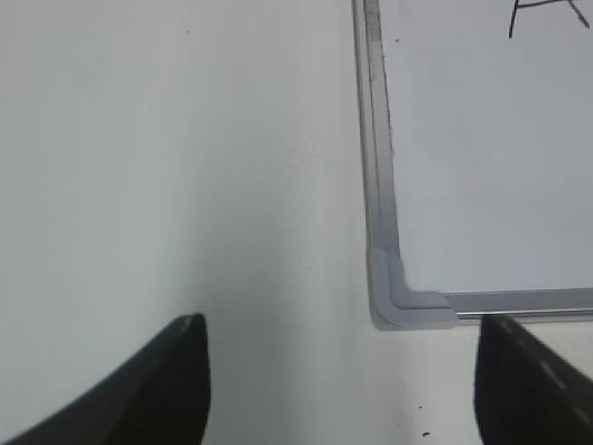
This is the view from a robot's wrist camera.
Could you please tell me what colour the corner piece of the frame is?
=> The corner piece of the frame is grey.
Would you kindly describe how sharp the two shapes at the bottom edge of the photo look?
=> The two shapes at the bottom edge look blurry and out of focus.
How far from the camera would you say the spot at pixel column 164, row 160 is? Measure in cm.
=> 37.8 centimetres
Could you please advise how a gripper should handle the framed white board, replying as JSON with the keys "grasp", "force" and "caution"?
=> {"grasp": "hold it by the frame along an edge", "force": "gentle but firm", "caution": "avoid rubbing the dark marks on its face"}
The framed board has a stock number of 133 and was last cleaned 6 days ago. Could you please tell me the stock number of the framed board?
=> The framed board's stock number is 133.
